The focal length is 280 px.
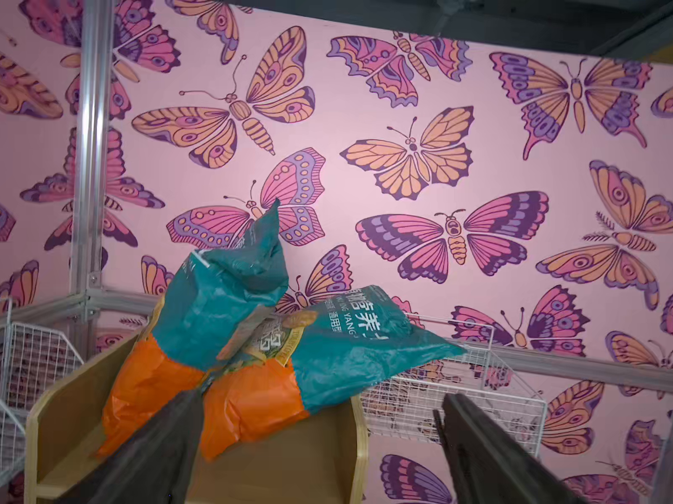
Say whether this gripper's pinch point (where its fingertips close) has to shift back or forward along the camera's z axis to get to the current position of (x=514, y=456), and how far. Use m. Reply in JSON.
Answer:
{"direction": "back", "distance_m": 0.031}

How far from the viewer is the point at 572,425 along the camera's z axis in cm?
61.1

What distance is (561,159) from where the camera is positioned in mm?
562

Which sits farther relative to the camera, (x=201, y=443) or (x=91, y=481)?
(x=201, y=443)

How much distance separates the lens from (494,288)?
58.0 cm

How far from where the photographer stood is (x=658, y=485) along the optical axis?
0.626 m

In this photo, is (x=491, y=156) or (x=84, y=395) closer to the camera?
(x=84, y=395)

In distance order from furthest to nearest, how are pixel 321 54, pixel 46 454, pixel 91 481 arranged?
1. pixel 321 54
2. pixel 46 454
3. pixel 91 481

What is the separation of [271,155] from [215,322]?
0.356 meters

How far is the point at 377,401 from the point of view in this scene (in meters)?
0.593

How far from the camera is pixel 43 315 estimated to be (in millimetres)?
451

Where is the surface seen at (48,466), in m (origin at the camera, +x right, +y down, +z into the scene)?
(-0.283, 0.198, 0.266)

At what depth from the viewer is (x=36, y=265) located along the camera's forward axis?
45.8 centimetres

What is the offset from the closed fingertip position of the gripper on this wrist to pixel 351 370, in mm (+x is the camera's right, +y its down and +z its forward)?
(20, 74, 222)

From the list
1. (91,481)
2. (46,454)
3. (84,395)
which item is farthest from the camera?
(84,395)

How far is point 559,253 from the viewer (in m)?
0.578

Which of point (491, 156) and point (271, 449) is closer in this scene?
point (271, 449)

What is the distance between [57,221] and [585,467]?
3.711ft

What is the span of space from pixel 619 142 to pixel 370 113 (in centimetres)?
47.4

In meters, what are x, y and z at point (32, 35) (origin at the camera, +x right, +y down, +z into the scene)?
(-0.476, -0.317, 0.414)

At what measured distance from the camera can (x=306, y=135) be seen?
547 millimetres

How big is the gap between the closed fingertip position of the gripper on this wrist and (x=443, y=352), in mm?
265

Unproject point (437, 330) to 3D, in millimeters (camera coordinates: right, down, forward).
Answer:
(202, 149, 584)

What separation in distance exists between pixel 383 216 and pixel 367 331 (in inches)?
10.34

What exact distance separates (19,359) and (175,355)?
353mm

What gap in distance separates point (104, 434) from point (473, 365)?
1.994 ft

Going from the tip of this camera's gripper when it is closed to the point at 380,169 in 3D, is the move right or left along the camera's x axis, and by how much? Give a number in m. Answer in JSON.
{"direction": "right", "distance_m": 0.088}
